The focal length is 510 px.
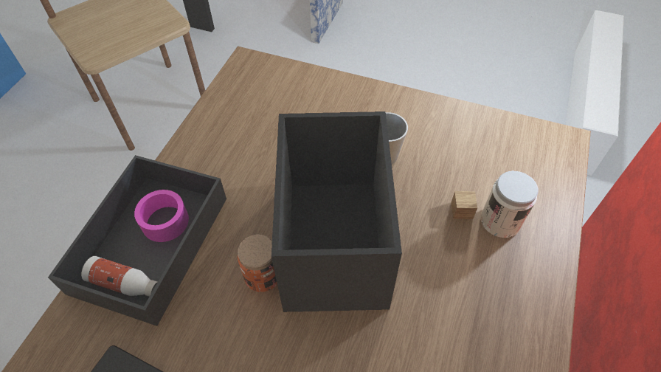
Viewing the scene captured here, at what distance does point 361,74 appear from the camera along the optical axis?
249.5 centimetres

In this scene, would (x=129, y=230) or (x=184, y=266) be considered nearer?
(x=184, y=266)

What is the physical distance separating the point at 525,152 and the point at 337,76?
0.505 m

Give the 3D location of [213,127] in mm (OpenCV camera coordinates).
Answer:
(-283, -142, 1234)

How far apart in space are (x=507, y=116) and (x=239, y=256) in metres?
0.744

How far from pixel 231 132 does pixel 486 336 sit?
0.721m

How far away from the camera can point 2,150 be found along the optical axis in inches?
87.74

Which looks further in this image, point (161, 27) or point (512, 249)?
point (161, 27)

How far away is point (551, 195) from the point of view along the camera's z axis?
1.109 meters

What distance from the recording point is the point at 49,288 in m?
1.843

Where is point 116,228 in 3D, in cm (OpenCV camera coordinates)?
(-44.6, 8.9, 106.5)

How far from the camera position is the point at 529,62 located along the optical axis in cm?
253.6

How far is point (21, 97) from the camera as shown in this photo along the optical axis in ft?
7.945

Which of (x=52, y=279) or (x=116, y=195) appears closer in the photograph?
(x=52, y=279)

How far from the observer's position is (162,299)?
3.072 ft

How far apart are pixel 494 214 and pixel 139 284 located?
689 millimetres

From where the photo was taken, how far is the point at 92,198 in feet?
6.800
